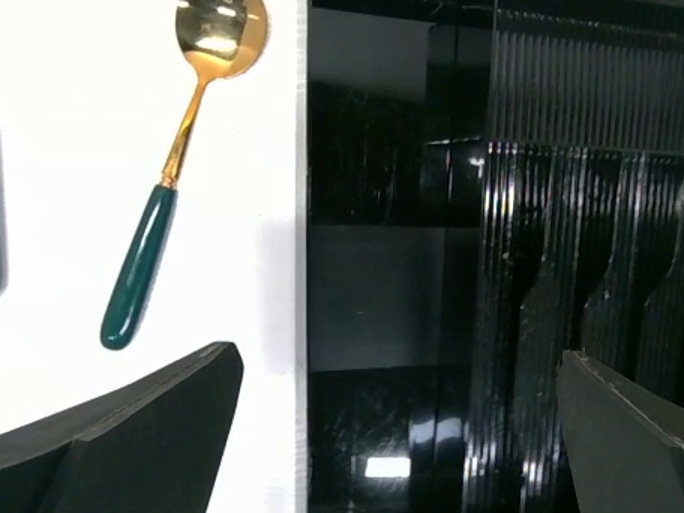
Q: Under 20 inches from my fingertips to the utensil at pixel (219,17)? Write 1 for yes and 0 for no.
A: 1
